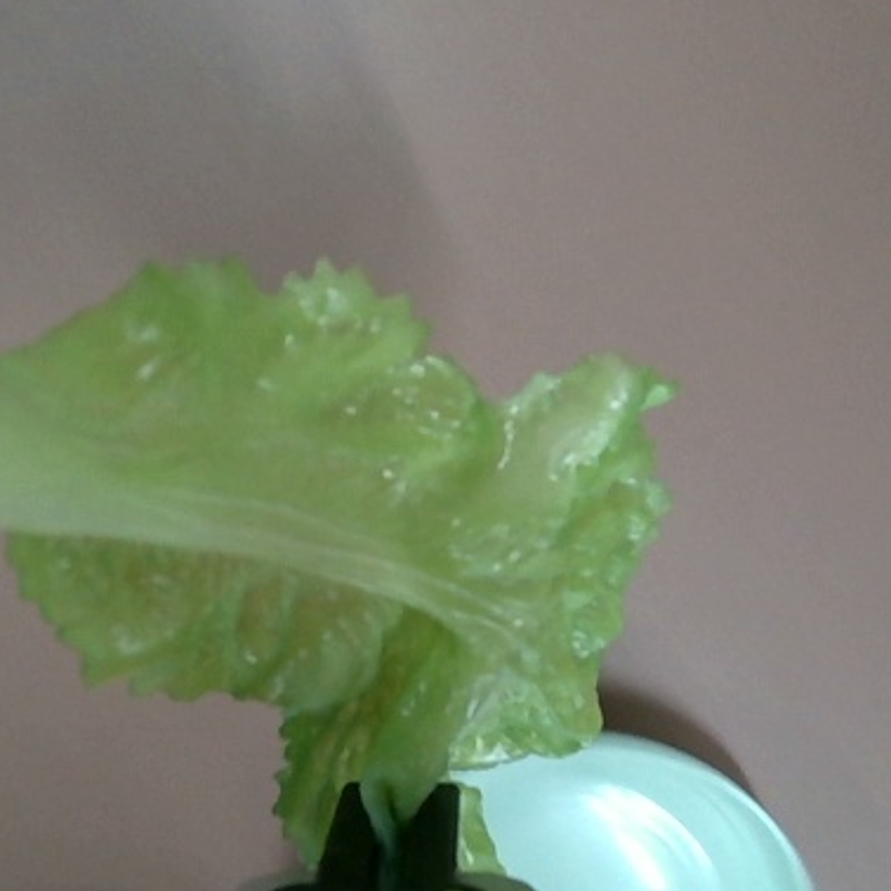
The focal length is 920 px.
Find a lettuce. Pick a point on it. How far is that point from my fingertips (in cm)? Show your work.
Where the fingertips would meet: pixel (398, 871), depth ≈ 16.4 cm
Lettuce: pixel (255, 498), depth ≈ 12.9 cm
Ahead = object depth − fingertip depth = 12.9 − 16.4 = -3.5 cm
Right of the fingertips ≈ -1.8 cm
Down from the fingertips ≈ -6.6 cm
Straight-line distance = √(ahead² + right² + down²) = √((-3.5)² + (-1.8)² + (-6.6)²) = 7.7 cm
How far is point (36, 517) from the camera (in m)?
0.132
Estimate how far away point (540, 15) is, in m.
0.289
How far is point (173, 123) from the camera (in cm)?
28.9
